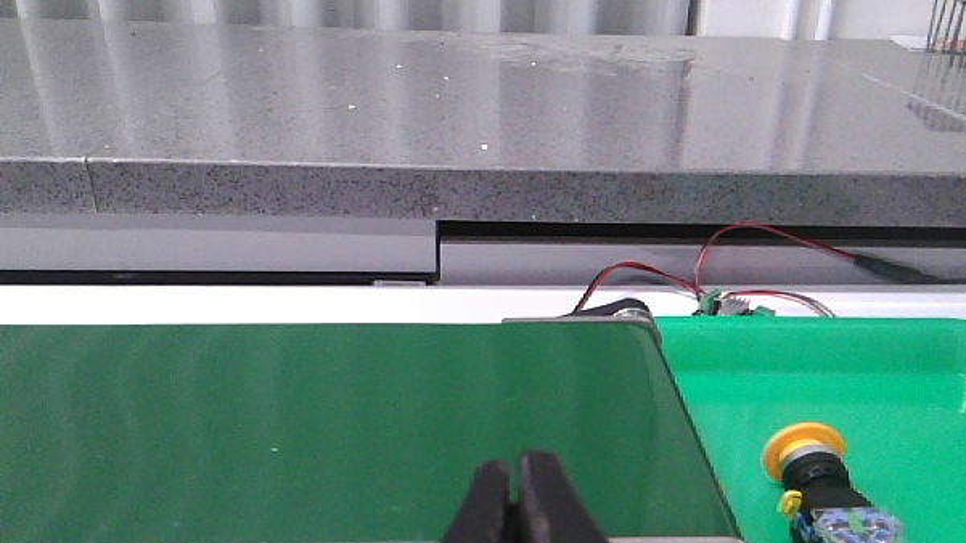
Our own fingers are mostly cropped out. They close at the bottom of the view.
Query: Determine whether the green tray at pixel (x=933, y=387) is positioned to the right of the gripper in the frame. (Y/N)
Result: Y
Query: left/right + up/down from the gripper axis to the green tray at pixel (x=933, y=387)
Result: Right: 9.5 in, down: 5.4 in
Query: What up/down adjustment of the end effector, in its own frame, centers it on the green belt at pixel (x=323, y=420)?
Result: Down: 3.3 in
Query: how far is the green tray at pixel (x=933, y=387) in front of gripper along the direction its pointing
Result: 12.7 in
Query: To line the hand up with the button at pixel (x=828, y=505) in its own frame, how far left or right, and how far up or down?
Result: Right: 5.1 in, down: 5.0 in
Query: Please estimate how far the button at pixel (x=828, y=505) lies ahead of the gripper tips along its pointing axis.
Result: 7.4 in
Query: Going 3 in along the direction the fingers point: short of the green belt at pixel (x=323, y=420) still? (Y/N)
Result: Y
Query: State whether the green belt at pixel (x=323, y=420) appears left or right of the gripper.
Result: Left
